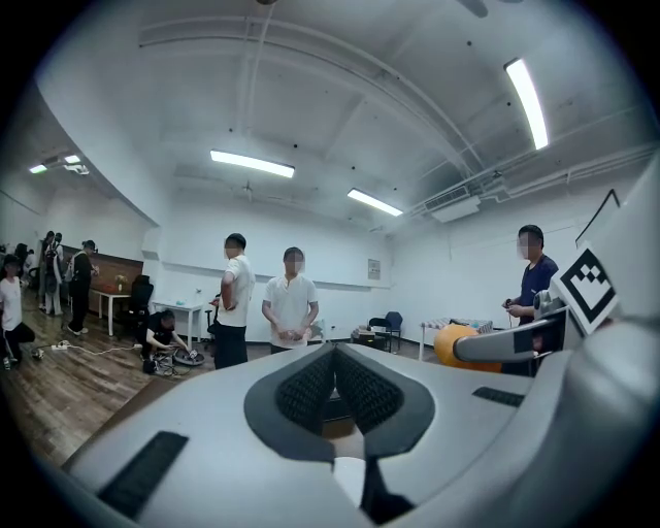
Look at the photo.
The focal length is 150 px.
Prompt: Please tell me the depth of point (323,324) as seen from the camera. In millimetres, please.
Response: 2802 millimetres

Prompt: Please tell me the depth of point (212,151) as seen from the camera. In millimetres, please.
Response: 1562 millimetres

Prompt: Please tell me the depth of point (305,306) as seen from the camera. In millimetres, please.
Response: 1421 millimetres

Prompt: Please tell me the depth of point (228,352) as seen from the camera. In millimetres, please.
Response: 1176 millimetres

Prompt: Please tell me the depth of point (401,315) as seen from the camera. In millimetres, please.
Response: 4173 millimetres

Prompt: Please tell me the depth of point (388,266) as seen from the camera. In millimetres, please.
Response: 4784 millimetres

